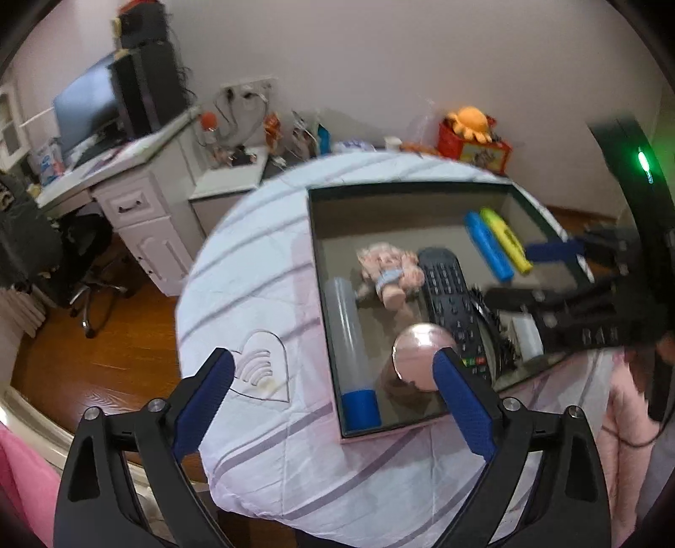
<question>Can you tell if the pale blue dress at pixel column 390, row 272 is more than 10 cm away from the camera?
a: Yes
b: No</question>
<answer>a: Yes</answer>
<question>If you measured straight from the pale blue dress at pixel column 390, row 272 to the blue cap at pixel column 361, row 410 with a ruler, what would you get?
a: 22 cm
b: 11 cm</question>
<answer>b: 11 cm</answer>
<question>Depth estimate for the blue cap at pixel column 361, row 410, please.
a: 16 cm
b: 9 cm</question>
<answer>a: 16 cm</answer>
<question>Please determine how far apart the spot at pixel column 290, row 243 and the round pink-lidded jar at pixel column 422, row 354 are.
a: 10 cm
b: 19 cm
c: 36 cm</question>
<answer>b: 19 cm</answer>
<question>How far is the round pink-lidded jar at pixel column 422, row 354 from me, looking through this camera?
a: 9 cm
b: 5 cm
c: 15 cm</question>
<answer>c: 15 cm</answer>
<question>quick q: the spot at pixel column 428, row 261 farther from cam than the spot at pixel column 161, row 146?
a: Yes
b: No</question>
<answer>b: No</answer>
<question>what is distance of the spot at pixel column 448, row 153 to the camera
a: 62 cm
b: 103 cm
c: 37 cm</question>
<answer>b: 103 cm</answer>
